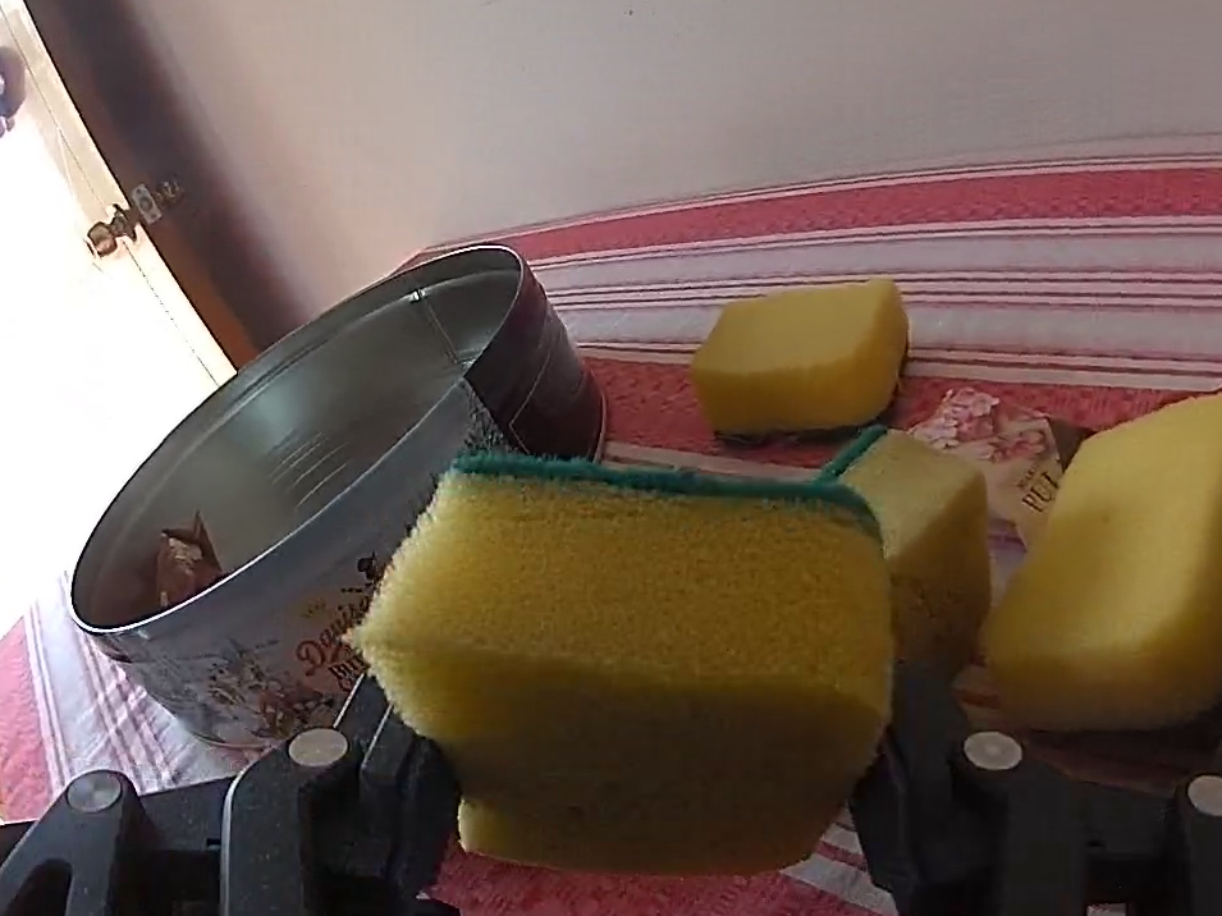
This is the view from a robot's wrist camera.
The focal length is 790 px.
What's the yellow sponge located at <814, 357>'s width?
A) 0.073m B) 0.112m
A)
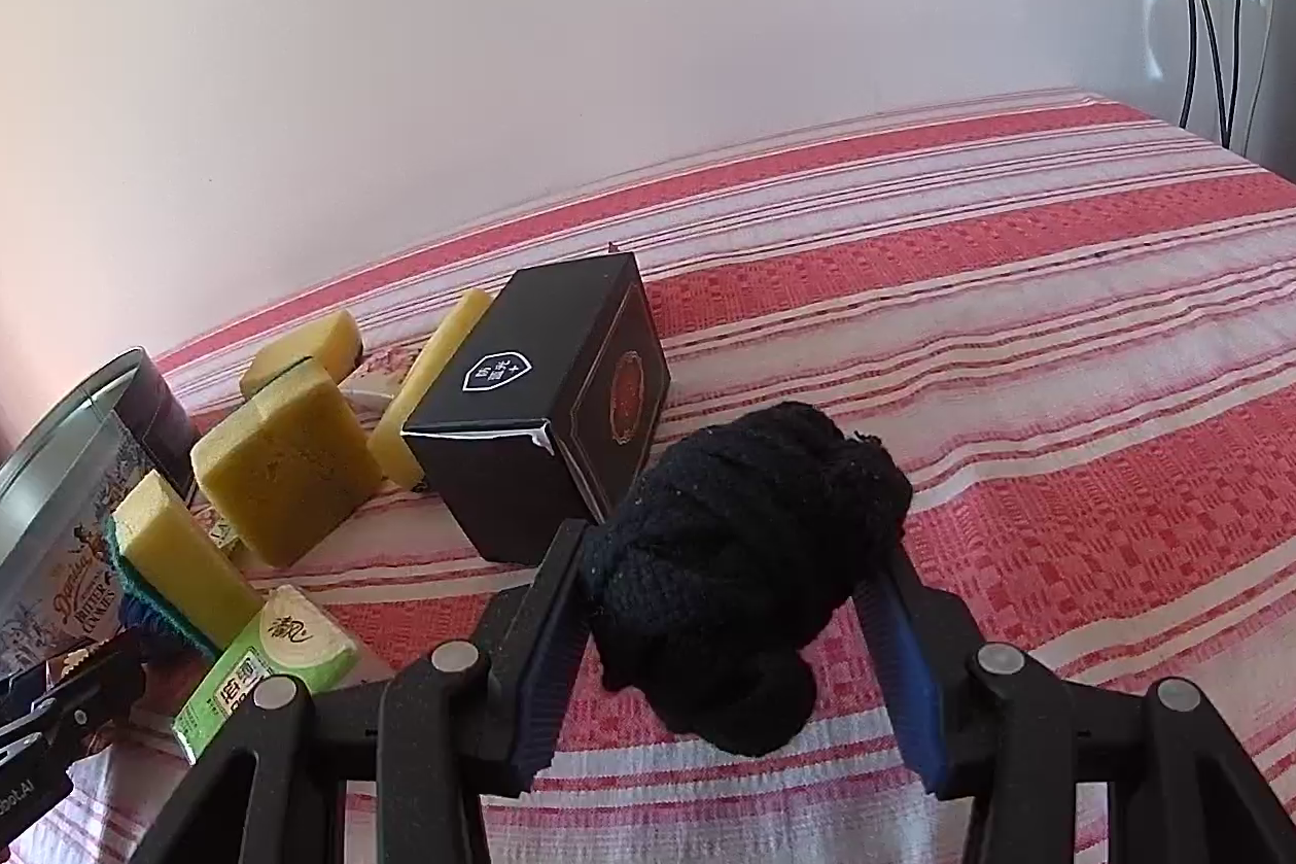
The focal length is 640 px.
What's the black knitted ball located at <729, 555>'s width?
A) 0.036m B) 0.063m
A)
